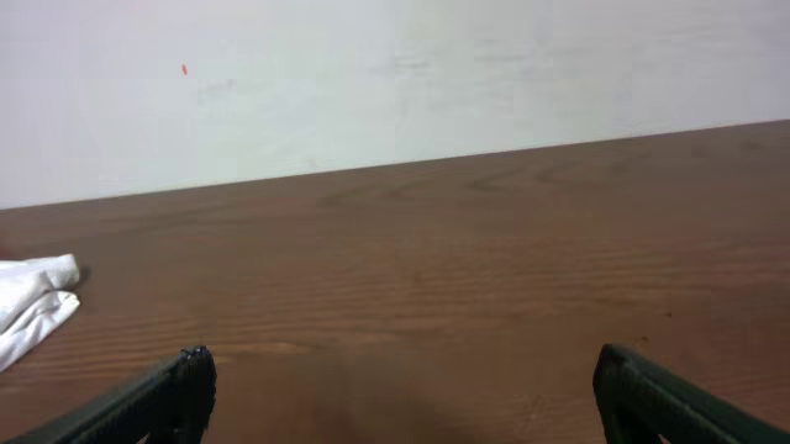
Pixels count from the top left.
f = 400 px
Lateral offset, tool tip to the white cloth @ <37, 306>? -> Left 31.7 cm
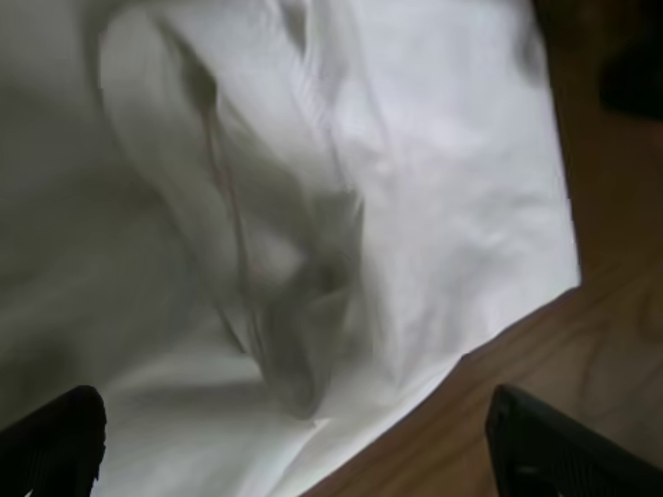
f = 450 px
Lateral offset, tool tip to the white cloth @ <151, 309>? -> Left 3.7 cm
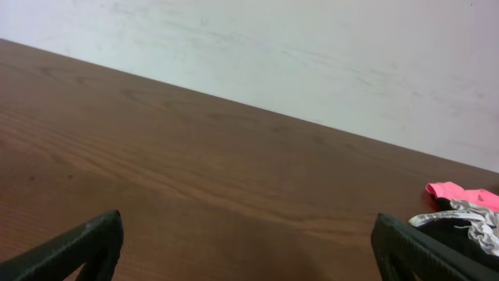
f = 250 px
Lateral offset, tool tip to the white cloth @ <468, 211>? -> Right 31.6 cm
